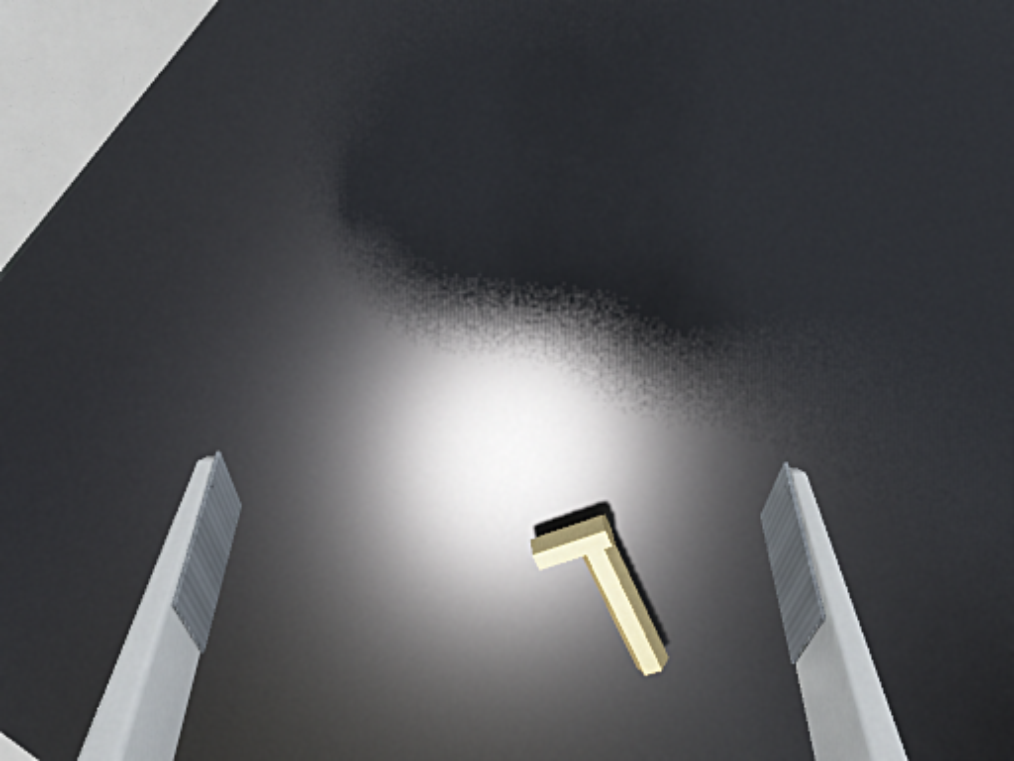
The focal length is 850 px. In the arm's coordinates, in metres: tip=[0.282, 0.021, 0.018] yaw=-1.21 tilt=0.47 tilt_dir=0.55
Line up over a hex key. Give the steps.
Hex key: at (608, 583)
Spot straight below the gripper: (529, 354)
Offset right in the image ~ 0.022 m
Offset up in the image ~ -0.055 m
Image right, in the arm's axes = (cos(yaw), sin(yaw)) = (cos(-1.21), sin(-1.21)) = (0.353, -0.936)
Image up, in the arm's axes = (-sin(yaw), cos(yaw)) = (0.936, 0.353)
Move = offset right * image right + offset up * image up = 0.022 * (0.353, -0.936) + (-0.055) * (0.936, 0.353) = (-0.044, -0.040) m
New position = tip + move = (0.282, 0.021) + (-0.044, -0.040) = (0.238, -0.019) m
Distance to move = sqrt((-0.044)**2 + (-0.040)**2) = 0.059 m
Lined up before moving (within 0.02 m)? 0.059 >= 0.02, so no
